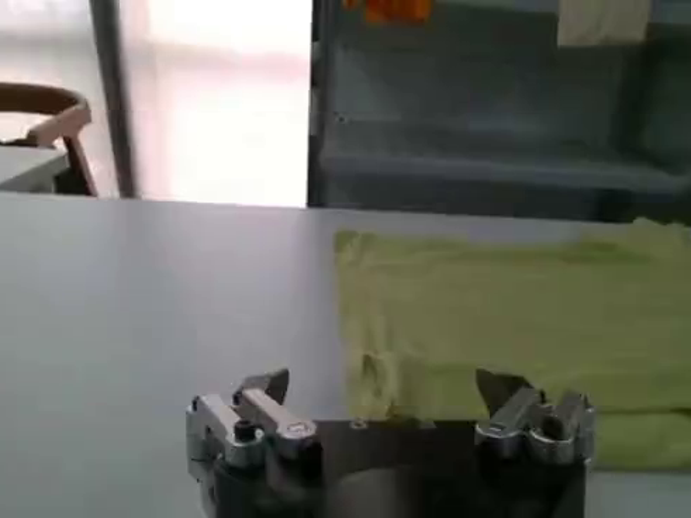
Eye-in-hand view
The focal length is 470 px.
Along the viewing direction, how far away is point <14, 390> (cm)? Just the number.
25.9
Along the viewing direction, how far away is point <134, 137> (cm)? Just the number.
160.2
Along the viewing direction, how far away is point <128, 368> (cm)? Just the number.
28.0
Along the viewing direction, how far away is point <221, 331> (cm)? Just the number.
31.9
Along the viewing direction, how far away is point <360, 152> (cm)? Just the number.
108.4
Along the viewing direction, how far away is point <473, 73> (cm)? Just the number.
131.6
